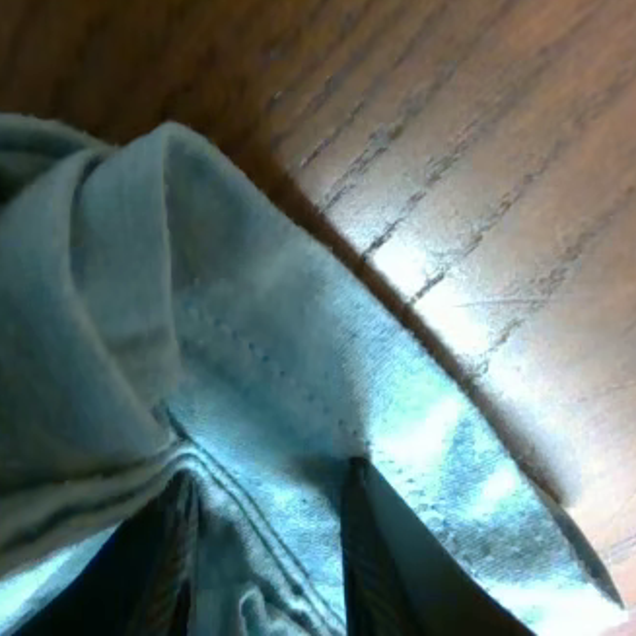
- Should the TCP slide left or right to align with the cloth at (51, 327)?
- Left
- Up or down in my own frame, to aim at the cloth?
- Up
